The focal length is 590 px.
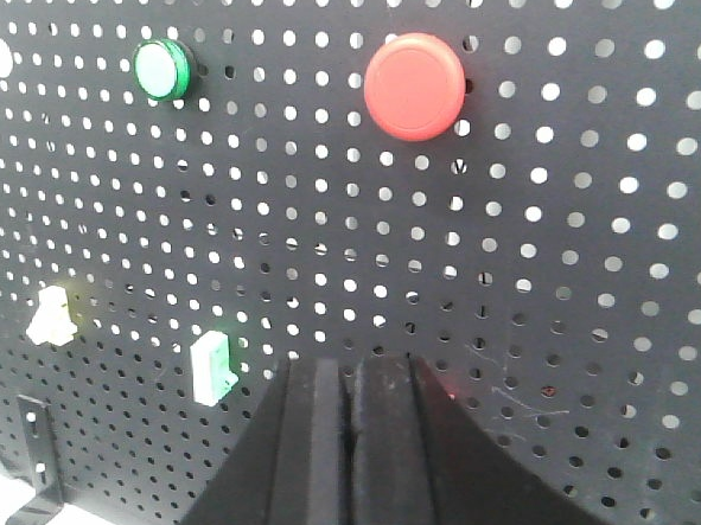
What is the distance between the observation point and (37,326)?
1.223 ft

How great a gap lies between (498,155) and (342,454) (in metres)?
0.175

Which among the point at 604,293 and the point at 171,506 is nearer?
the point at 604,293

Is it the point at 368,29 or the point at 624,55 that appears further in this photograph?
the point at 368,29

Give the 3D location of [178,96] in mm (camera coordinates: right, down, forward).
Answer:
(-81, -78, 273)

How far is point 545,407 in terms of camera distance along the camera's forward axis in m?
0.263

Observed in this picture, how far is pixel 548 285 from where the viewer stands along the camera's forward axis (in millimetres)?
243

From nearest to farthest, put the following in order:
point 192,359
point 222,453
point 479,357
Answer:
point 479,357, point 192,359, point 222,453

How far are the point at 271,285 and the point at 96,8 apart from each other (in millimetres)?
163

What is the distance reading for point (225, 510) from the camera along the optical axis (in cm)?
7.2

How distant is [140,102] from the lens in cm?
29.6

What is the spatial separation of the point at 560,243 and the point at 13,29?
12.04 inches

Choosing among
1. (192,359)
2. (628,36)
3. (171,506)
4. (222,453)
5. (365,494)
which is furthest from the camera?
(171,506)

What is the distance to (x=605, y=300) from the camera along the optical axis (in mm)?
235

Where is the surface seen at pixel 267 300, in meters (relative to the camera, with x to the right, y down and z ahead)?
(-0.043, 0.020, 0.307)

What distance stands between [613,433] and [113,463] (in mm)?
329

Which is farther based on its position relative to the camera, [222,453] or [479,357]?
[222,453]

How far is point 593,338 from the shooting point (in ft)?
0.797

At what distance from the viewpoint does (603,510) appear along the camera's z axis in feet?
0.879

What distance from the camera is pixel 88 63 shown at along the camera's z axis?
30.3cm

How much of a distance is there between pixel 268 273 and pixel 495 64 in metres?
0.148

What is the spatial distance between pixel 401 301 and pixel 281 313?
0.068 meters

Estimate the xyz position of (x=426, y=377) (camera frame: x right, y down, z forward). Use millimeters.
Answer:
(13, 20, 103)
